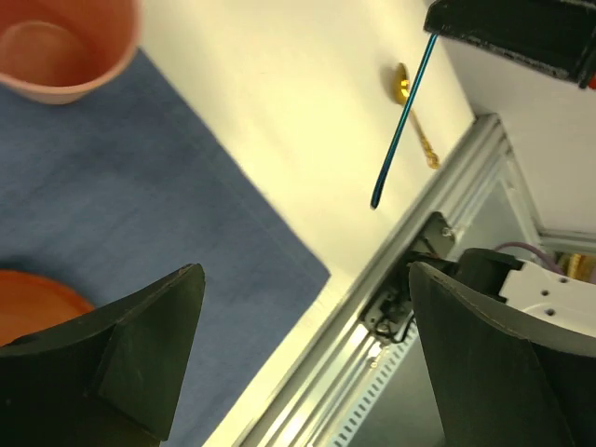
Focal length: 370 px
Operator: Along the direction of approach, how far does the pink cup @ 51,47 lie ahead of the tips? Round it.
Robot: 7 inches
Operator: Where does the pink cup @ 51,47 sit laterally compared with the fingertips? Round it.
Robot: left: 7 inches
